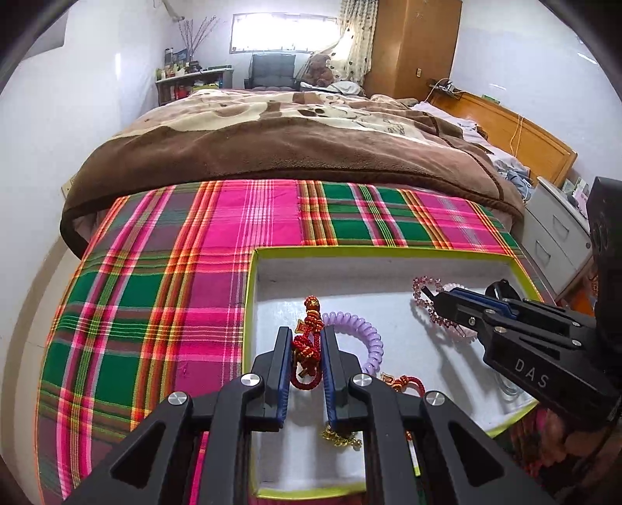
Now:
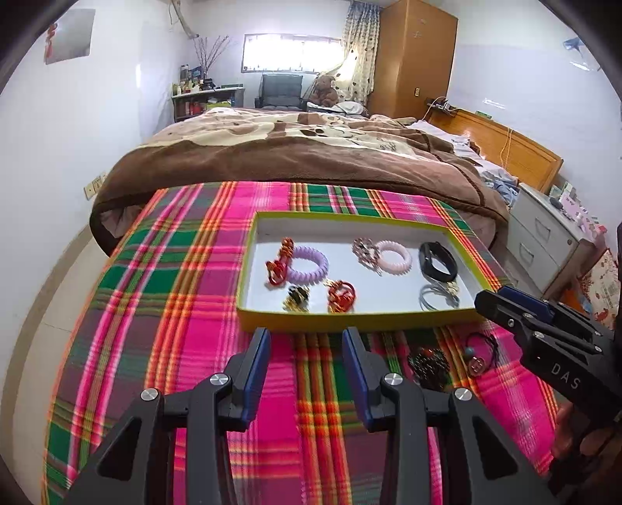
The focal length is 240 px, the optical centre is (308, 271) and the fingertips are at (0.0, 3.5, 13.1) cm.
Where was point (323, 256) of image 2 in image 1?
[373, 331]
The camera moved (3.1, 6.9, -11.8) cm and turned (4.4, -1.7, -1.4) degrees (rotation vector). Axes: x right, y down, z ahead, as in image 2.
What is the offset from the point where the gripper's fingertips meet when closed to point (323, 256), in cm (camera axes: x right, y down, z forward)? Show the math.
In image 1: (373, 331)
Lens distortion: small
Corrected for the turn = (373, 331) rotated by (-4.4, 1.7, 1.4) degrees = (381, 353)
Disparity in y = 353 - 256 = 97 px
Pixels from centre = 353 - 271 = 82 px
Depth = (focal length · move down - pixels from centre · move ahead) / disparity = (240 · 6.9 - 82 · (-11.8)) / 97 = (1656 - (-967.6)) / 97 = 2623.6 / 97 = 27.0 cm
Right of the camera = (x - centre x) · depth / focal length = (323 - 308) · 27.0 / 240 = 1.7 cm
Down from the camera = (y - centre y) · depth / focal length = (256 - 271) · 27.0 / 240 = -1.7 cm
From the fingertips = (right, down, depth) - fingertips = (1.7, -1.7, 27.0) - (0.0, 3.5, 13.1) = (1.7, -5.2, 13.9) cm
Is that point where the fingertips would close? no
